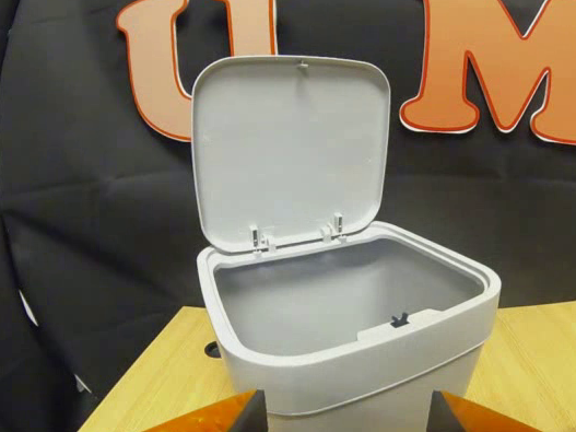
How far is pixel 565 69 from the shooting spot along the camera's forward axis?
381 millimetres

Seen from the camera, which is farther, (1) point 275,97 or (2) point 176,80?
(2) point 176,80

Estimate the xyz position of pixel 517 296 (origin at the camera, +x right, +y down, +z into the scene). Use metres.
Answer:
(0.472, 0.189, 0.596)

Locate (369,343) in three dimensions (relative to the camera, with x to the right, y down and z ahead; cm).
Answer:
(4.5, 8.2, 18.2)

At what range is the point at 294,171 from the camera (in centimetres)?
36.0

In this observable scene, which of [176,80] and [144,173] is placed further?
[144,173]

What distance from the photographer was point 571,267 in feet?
1.778

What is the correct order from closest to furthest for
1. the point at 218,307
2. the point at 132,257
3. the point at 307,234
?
the point at 218,307 → the point at 307,234 → the point at 132,257

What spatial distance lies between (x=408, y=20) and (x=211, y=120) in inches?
13.50

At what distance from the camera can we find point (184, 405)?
47.0 cm

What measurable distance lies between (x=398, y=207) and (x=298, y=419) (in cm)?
43.1

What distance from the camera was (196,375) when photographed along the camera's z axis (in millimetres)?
551

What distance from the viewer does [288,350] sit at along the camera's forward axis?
43.4 centimetres

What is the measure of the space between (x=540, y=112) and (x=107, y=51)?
0.750 metres

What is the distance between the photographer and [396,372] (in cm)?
19.3

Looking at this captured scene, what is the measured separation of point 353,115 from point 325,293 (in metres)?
0.240

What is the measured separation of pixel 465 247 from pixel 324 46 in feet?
1.473

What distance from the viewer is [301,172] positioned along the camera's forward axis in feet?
1.188

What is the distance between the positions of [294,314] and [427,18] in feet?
1.652

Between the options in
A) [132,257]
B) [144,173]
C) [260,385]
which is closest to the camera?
[260,385]

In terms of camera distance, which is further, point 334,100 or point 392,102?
point 392,102

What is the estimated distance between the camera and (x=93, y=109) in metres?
0.554

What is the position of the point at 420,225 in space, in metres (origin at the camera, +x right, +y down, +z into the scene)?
(0.219, 0.017, 0.552)
